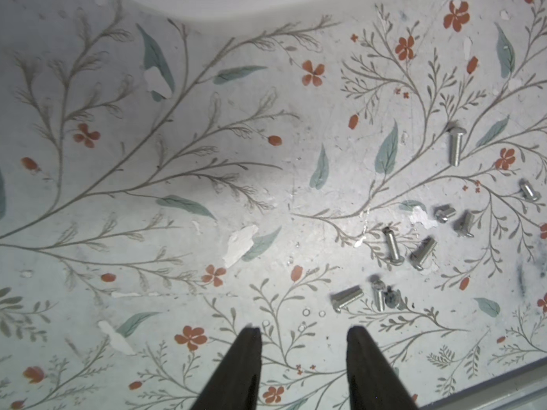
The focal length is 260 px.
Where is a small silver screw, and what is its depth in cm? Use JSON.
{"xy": [395, 259], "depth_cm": 17.8}
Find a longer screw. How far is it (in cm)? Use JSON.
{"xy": [455, 131], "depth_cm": 16.4}
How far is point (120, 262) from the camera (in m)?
0.16
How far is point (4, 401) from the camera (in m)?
0.17
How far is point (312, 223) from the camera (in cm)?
17.0
